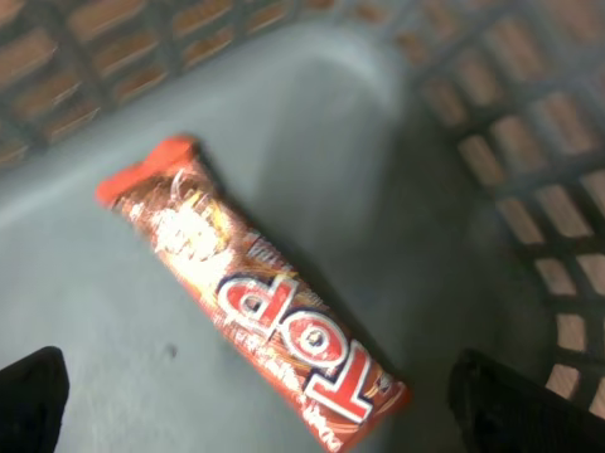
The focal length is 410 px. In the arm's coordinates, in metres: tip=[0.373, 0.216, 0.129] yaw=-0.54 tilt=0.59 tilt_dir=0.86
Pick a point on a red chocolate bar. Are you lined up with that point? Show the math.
Red chocolate bar: pixel (253, 313)
Where the gripper would land: (229, 324)
Offset right in the image ~ 0.011 m
Offset up in the image ~ 0.004 m
Image right, in the arm's axes = (cos(yaw), sin(yaw)) = (cos(-0.54), sin(-0.54)) = (0.858, -0.514)
Image up, in the arm's axes = (-sin(yaw), cos(yaw)) = (0.514, 0.858)
Move = offset right * image right + offset up * image up = 0.011 * (0.858, -0.514) + 0.004 * (0.514, 0.858) = (0.011, -0.002) m
Target = tip + move = (0.373, 0.216) + (0.011, -0.002) = (0.384, 0.214) m
Distance to move = sqrt(0.011**2 + (-0.002)**2) = 0.011 m
Lined up (within 0.02 m)? 0.011 < 0.02, so yes
